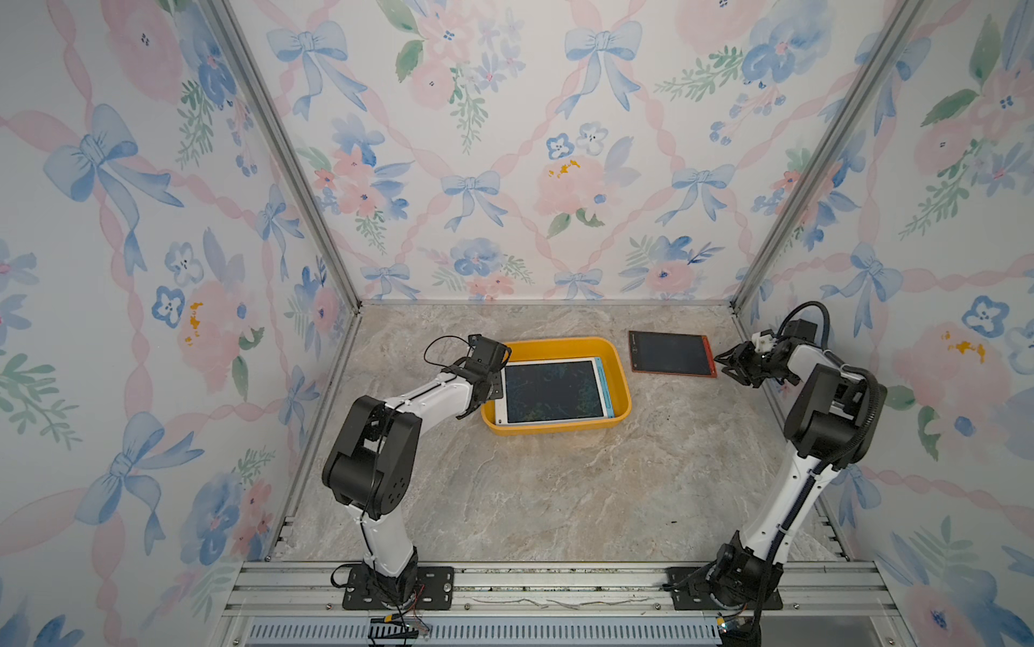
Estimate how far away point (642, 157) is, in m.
0.93
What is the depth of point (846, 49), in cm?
76.5
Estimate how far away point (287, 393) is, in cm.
92.7
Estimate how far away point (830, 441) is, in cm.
59.0
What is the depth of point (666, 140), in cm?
89.6
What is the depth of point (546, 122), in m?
0.87
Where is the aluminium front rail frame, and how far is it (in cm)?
(493, 604), 74.3 cm
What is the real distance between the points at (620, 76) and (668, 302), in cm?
66.6
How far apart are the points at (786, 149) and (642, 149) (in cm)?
32.6
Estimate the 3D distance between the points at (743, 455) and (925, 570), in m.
0.33
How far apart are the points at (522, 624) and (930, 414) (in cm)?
78.4
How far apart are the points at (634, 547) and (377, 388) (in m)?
0.71
